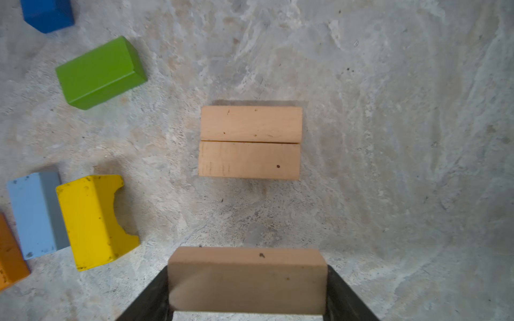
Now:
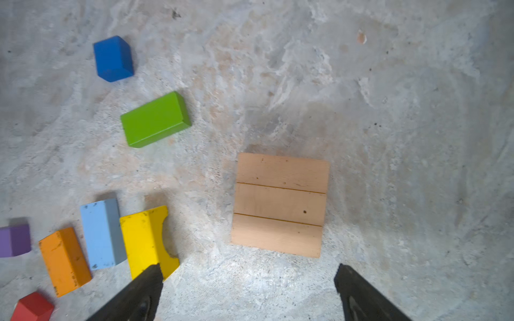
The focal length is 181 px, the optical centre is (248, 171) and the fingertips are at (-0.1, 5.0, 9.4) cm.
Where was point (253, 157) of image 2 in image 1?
[218, 110]
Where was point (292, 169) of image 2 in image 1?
[262, 119]
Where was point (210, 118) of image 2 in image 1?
[169, 71]
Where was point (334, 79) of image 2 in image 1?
[303, 23]
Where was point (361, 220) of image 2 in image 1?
[339, 172]
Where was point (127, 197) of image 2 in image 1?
[72, 169]
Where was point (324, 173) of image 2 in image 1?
[297, 120]
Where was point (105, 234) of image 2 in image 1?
[42, 213]
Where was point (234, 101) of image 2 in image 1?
[195, 51]
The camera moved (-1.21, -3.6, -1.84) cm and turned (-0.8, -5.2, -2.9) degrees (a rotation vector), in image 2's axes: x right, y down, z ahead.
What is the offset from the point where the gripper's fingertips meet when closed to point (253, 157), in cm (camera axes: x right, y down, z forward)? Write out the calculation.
In image 1: (218, 110)
Lens distortion: small
Corrected for the turn = (218, 110) rotated by (0.8, 5.2, 2.9) degrees = (238, 107)
Parallax in y = 107 − 157 = -50 px
Pixels from centre = 107 − 171 = -64 px
Depth = (focal length × move down − pixels from centre × move ahead) / parallax = (181 × (-3.6) − (-64) × (-1.84)) / (-50) = (-651.6 − 117.76) / (-50) = -769.36 / (-50) = 15.4 cm
Right of the camera = (x − centre x) × depth / focal length = (253 − 248) × 15.4 / 181 = 0.4 cm
Down from the camera = (y − centre y) × depth / focal length = (157 − 171) × 15.4 / 181 = -1.2 cm
From the fingertips = (right, down, depth) − fingertips = (0.4, -1.2, 15.4) − (-0.1, 5.0, 9.4) = (0.5, -6.2, 6.0) cm
If I closed now, would that point be between the fingertips? no
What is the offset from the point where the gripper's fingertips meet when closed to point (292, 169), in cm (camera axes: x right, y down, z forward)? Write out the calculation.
In image 1: (262, 119)
Lens distortion: small
Corrected for the turn = (262, 119) rotated by (0.8, 5.2, 2.9) degrees = (282, 117)
Parallax in y = 117 − 169 = -52 px
Pixels from centre = 117 − 171 = -54 px
Depth = (focal length × move down − pixels from centre × move ahead) / parallax = (181 × (-3.6) − (-54) × (-1.84)) / (-52) = (-651.6 − 99.36) / (-52) = -750.96 / (-52) = 14.4 cm
Right of the camera = (x − centre x) × depth / focal length = (292 − 248) × 14.4 / 181 = 3.5 cm
Down from the camera = (y − centre y) × depth / focal length = (169 − 171) × 14.4 / 181 = -0.2 cm
From the fingertips = (right, down, depth) − fingertips = (3.5, -0.2, 14.4) − (-0.1, 5.0, 9.4) = (3.6, -5.2, 5.0) cm
If I closed now, would that point be between the fingertips? no
